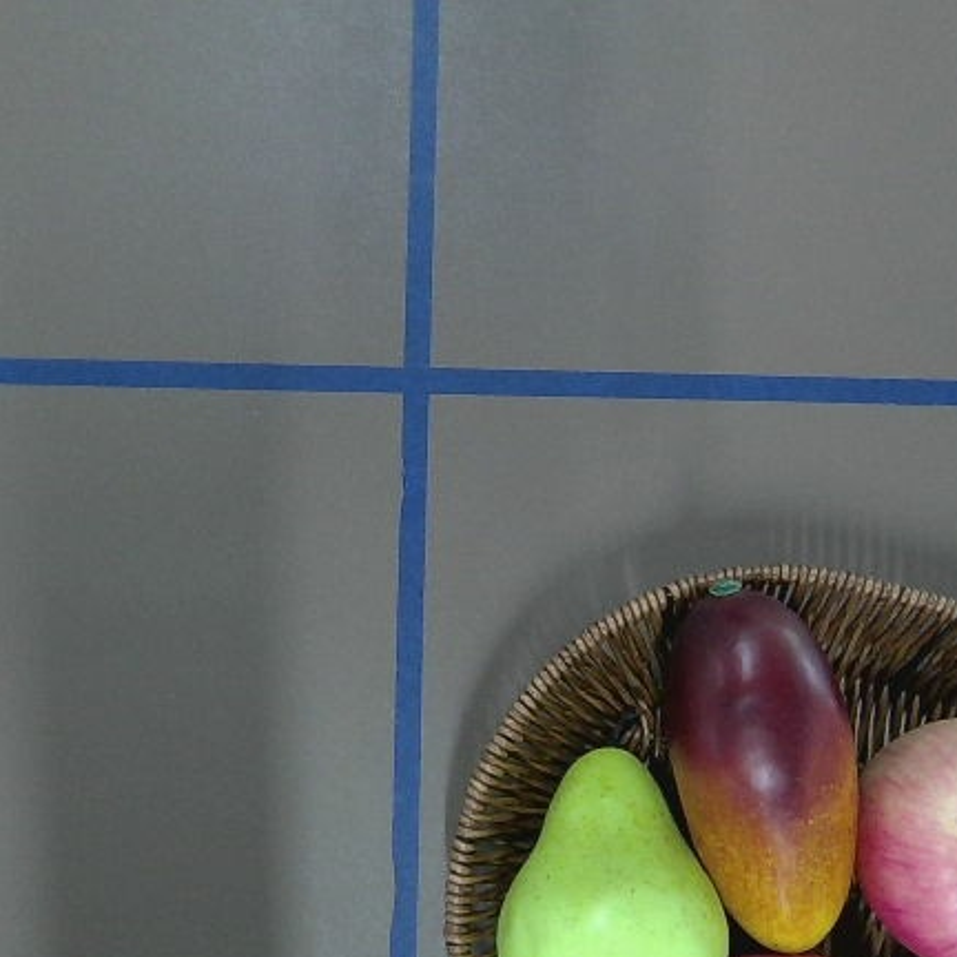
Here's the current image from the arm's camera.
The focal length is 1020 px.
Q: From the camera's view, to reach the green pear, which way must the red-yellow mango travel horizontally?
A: left
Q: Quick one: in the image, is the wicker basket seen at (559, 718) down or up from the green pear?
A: up
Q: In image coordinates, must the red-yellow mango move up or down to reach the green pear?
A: down
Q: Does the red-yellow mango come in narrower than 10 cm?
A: yes
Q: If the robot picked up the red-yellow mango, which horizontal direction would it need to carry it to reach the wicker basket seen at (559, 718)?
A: left
